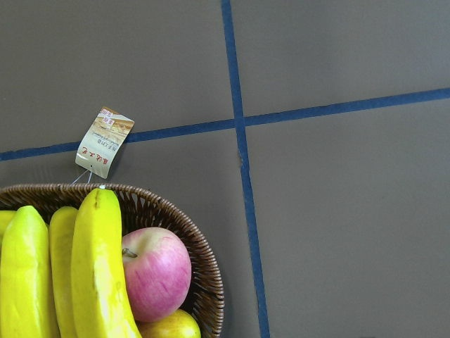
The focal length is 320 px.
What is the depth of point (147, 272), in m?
0.273
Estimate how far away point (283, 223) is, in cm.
34.7
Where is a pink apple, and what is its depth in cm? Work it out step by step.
Position in the image: (158, 272)
Endpoints: (152, 227), (164, 317)
Apparent size = sqrt((164 - 152)^2 + (317 - 227)^2) = 91 px
Actual size: about 8.0 cm
Depth = focal length * actual size / apparent size = 320 * 8.0 / 91 = 28.1 cm
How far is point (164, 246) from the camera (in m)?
0.289
